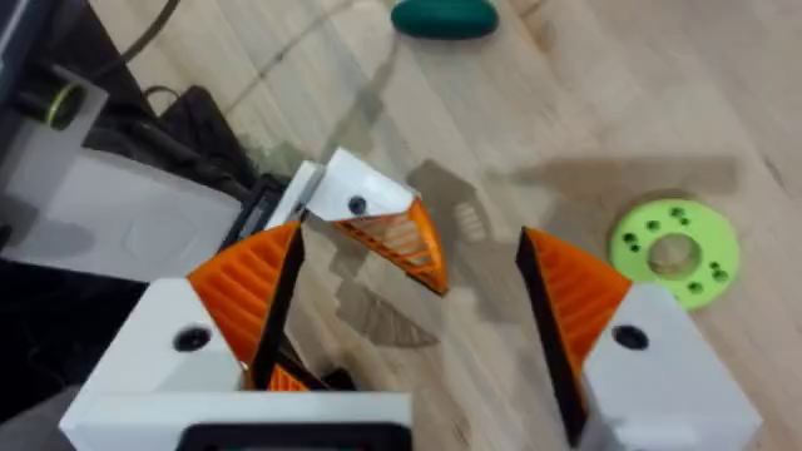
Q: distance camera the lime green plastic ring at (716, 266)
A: About 34.6 cm.
